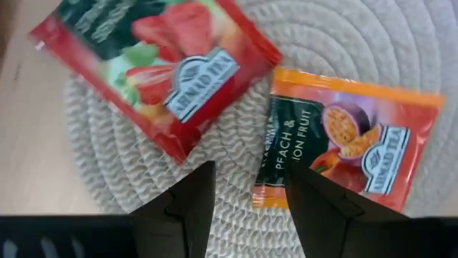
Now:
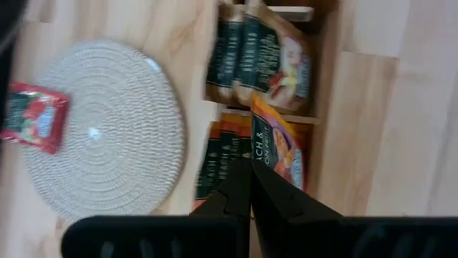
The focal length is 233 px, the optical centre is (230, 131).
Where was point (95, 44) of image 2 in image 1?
out of view
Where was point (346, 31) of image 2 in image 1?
out of view
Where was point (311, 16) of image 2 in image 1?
out of view
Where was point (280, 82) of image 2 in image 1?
out of view
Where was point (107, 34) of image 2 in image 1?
out of view
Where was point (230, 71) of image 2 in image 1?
out of view
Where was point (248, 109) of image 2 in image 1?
out of view
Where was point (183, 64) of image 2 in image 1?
out of view
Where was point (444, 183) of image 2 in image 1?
out of view
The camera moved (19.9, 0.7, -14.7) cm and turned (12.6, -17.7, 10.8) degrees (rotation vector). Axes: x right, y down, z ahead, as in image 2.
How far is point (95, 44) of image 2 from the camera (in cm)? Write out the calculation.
In image 1: out of view, so can't triangulate
Depth ≈ 23.8 cm
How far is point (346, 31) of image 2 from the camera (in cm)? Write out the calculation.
In image 1: out of view, so can't triangulate
Depth ≈ 19.7 cm
